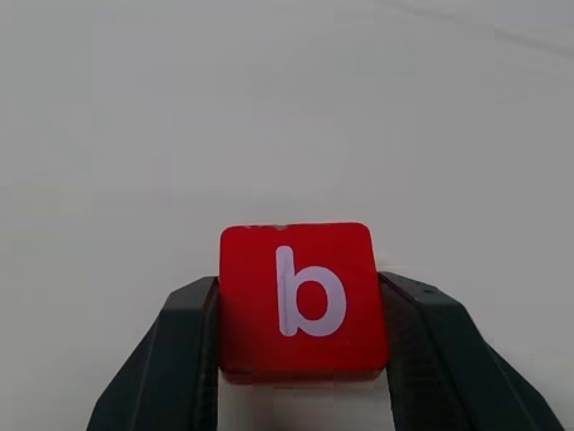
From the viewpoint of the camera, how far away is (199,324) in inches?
2.83

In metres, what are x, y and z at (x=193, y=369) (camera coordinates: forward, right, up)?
(0.064, -0.012, -0.021)

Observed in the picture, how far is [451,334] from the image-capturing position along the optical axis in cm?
7.1

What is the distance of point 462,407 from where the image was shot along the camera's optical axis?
62mm

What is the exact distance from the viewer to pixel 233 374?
8.5 cm

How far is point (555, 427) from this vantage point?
6.2 centimetres

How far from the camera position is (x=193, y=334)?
70 mm

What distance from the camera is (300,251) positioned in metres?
0.096

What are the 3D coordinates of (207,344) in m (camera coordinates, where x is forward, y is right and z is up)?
(0.070, -0.012, -0.019)

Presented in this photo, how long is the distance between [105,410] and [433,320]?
48mm

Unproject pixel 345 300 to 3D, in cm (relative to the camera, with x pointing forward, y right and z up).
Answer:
(9.1, 1.1, -1.6)

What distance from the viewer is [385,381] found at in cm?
10.5

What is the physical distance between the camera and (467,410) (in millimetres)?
61
